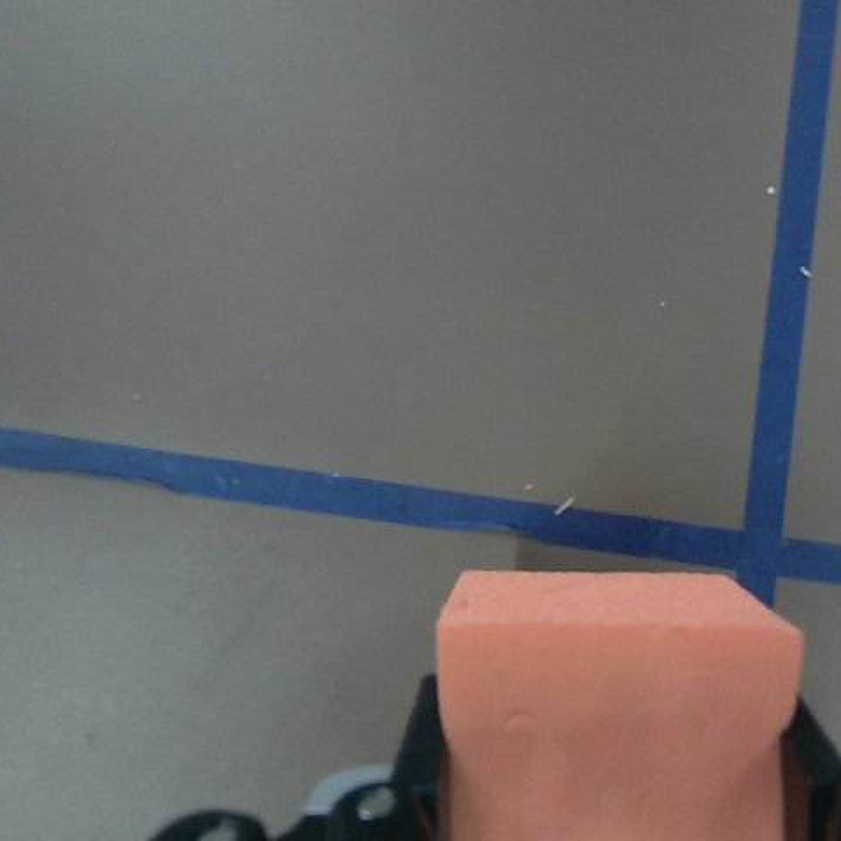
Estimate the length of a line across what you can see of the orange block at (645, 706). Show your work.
Physical size ~ 5.4 cm
Edges: (440, 706), (794, 706)
Size in the image = 794 - 440 = 354 px
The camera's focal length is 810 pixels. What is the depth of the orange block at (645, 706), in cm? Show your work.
Depth = focal length * physical size / size in the image = 810 * 5.4 / 354 = 12.4 cm
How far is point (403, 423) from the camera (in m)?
0.20
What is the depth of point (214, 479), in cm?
20.2
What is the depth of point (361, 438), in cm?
20.3
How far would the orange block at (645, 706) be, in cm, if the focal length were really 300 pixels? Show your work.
Depth = focal length * physical size / size in the image = 300 * 5.4 / 354 = 4.6 cm
